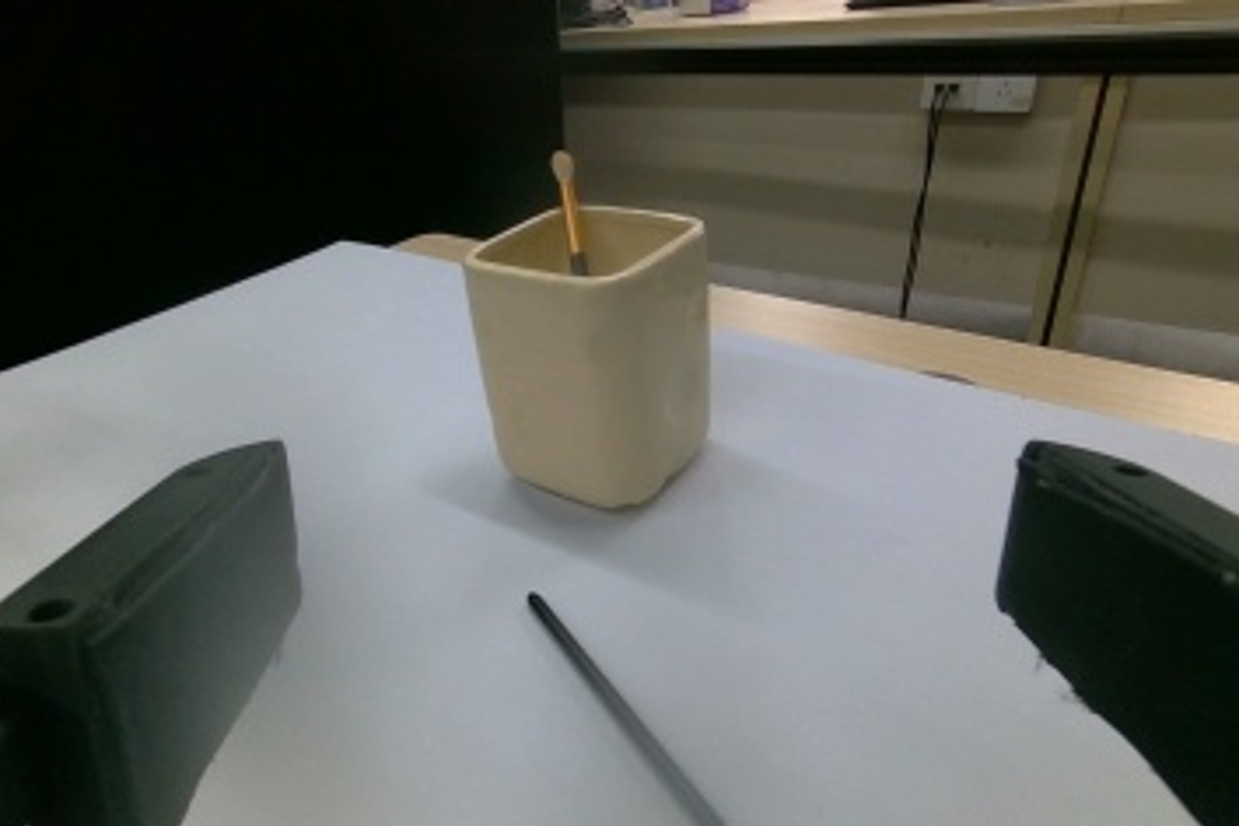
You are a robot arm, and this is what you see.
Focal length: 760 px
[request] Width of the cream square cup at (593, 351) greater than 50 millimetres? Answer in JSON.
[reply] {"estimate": true}
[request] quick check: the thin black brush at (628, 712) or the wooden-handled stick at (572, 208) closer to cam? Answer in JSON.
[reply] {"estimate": "thin black brush"}
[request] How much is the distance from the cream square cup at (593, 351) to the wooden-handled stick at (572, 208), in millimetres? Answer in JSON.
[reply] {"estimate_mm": 94}
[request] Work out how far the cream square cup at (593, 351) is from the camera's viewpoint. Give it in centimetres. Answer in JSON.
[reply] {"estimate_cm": 28.4}
